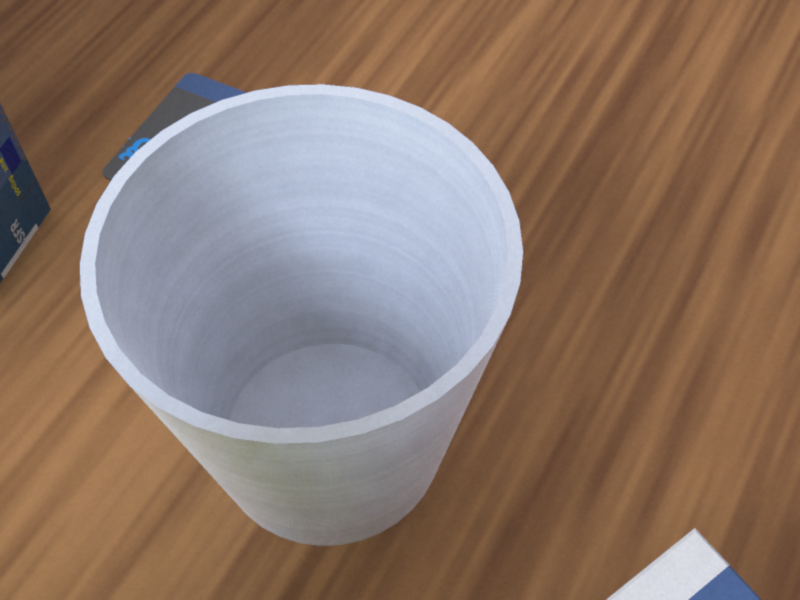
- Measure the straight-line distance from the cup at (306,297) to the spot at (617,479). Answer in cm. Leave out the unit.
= 9.8
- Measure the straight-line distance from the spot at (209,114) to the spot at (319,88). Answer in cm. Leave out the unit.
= 2.5
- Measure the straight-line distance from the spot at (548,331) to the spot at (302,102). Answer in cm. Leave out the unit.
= 11.2
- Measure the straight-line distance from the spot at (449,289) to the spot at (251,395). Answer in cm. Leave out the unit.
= 7.2
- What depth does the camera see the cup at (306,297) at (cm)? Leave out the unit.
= 27.3
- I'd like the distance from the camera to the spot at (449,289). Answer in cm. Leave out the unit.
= 24.3
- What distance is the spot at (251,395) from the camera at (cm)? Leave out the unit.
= 28.0
